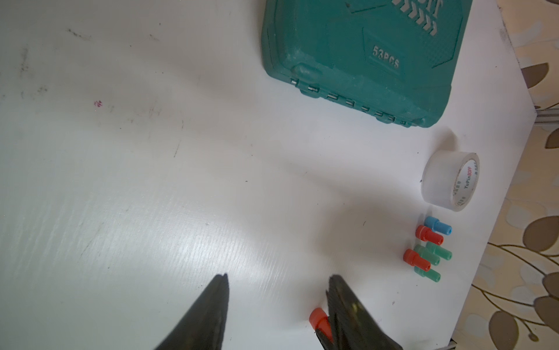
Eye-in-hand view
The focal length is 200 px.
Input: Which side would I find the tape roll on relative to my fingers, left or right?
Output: Right
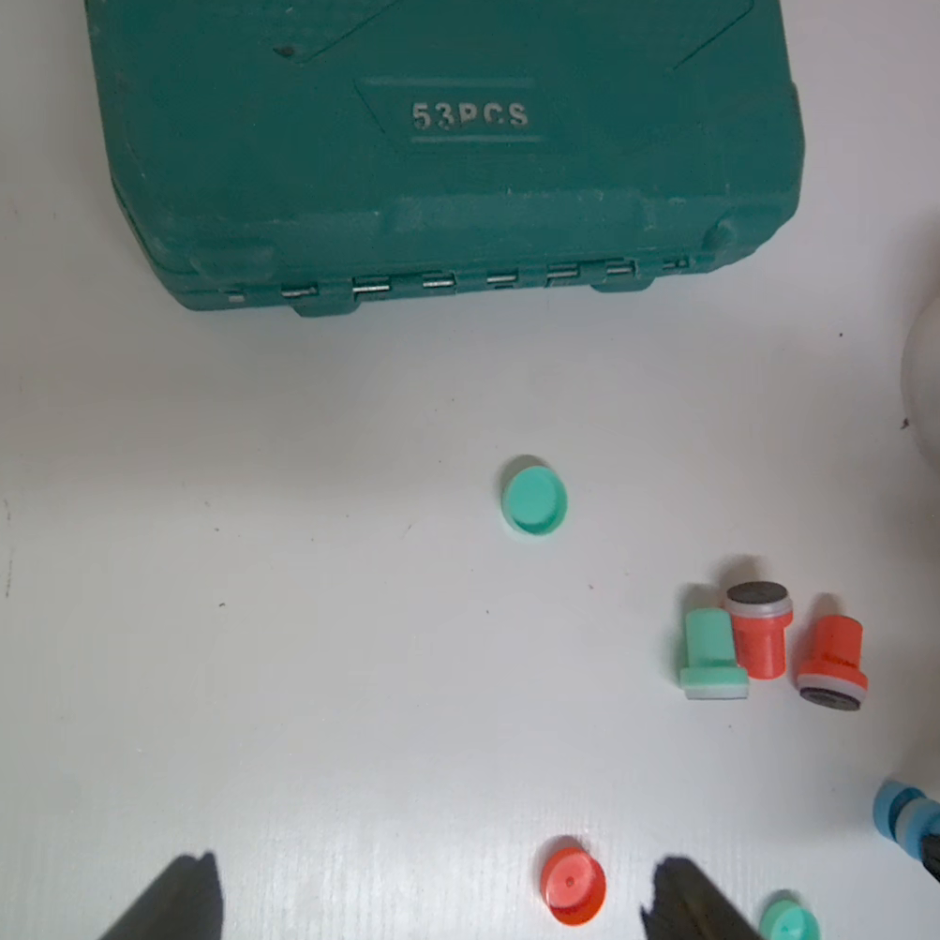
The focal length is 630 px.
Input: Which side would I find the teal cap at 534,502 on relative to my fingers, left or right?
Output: Right
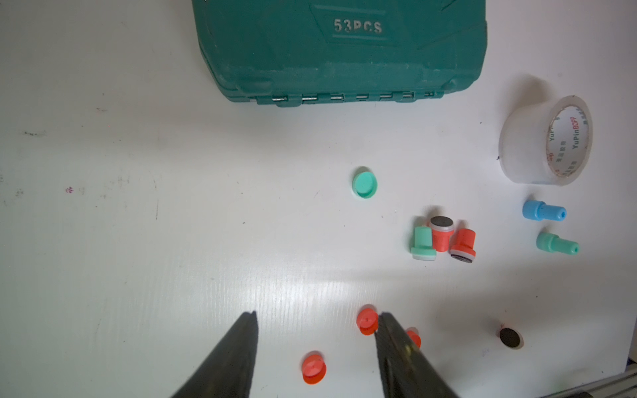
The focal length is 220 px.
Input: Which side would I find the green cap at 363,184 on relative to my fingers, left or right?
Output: Right
